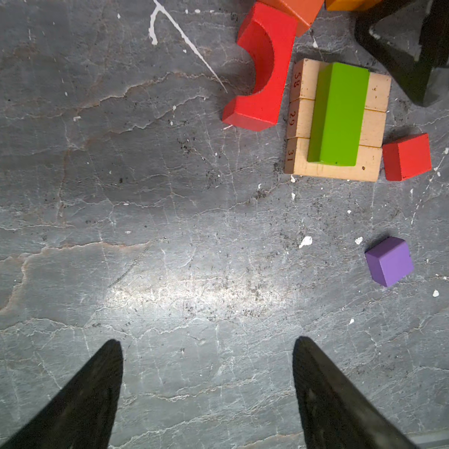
If x were measured rightward from the left edge, which of the purple cube located at 387,257 and the image centre would have the higher x, the object or the centre?
=> the object
If you cropped rows off the top of the photo one at a time, which of the green block located at 342,85 or the purple cube located at 387,257 would disappear first?
=> the green block
Assuming grippers parked at each side edge of the image and the closer one picks things up, will the left gripper pick up the purple cube located at 387,257?
=> no
